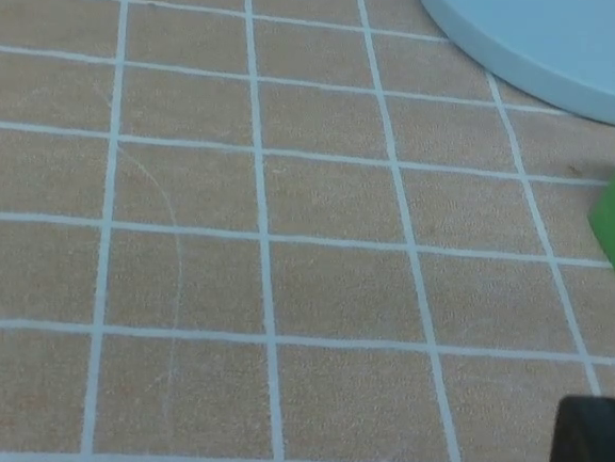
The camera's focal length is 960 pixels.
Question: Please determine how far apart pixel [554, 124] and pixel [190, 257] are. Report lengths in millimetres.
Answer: Best guess: 159 mm.

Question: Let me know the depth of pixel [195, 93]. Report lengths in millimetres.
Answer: That's 326 mm.

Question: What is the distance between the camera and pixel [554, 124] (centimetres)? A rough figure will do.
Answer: Looks like 36 cm.

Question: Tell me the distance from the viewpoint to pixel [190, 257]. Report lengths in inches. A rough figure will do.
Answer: Roughly 11 in from the viewpoint.

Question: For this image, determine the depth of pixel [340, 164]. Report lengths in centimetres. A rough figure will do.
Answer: Pixel [340, 164] sits about 32 cm away.

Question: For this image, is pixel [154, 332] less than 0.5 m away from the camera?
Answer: Yes

